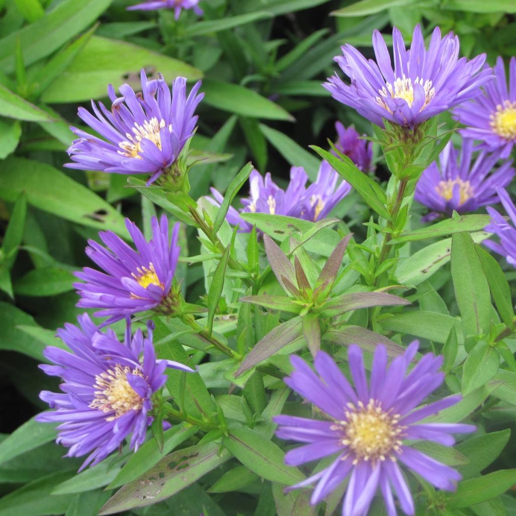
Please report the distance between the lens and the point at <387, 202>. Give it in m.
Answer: 0.242
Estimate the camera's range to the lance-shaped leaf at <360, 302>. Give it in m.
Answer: 0.222
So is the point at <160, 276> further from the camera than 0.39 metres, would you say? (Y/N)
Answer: N
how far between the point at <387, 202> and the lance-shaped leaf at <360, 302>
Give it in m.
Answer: 0.032
